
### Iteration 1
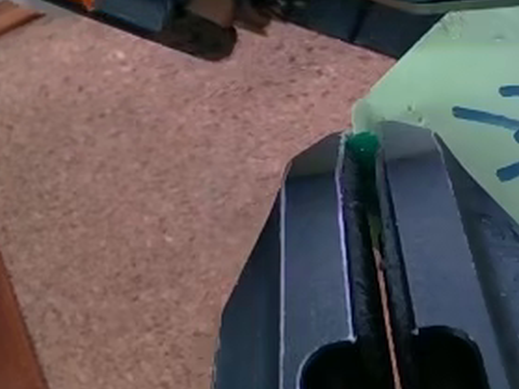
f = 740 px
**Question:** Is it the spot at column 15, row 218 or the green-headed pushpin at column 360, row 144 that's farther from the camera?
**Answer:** the spot at column 15, row 218

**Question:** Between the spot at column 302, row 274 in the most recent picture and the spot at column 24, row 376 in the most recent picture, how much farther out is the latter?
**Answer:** 123mm


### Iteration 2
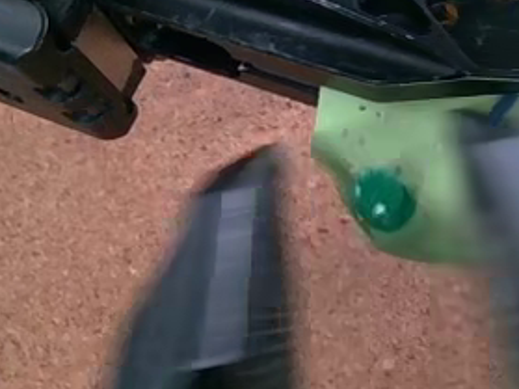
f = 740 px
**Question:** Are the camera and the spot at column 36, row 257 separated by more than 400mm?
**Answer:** no

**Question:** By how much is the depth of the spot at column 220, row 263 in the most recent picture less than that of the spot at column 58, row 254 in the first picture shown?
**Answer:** 140mm

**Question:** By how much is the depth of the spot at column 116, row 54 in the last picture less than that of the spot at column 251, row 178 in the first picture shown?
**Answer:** 103mm

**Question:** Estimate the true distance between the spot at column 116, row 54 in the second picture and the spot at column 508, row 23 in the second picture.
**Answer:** 65mm

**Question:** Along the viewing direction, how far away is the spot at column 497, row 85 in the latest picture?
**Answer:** 114mm

